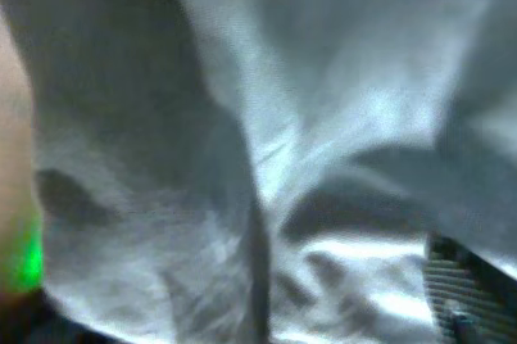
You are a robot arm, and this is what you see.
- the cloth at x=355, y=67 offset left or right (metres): 0.021 to the right
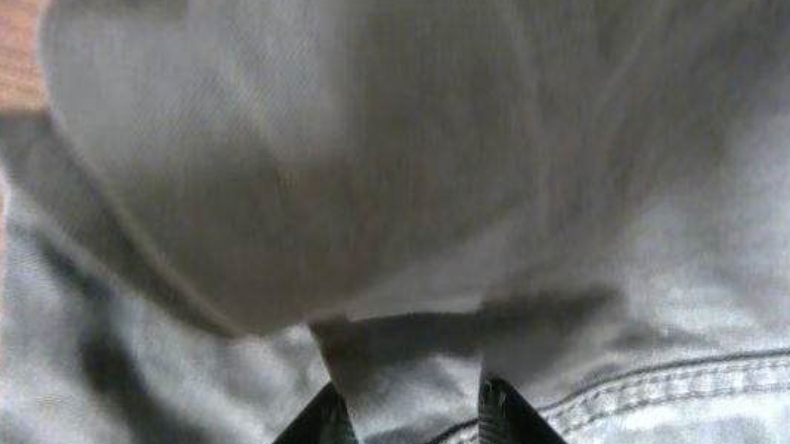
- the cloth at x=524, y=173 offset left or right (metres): 0.024 to the right
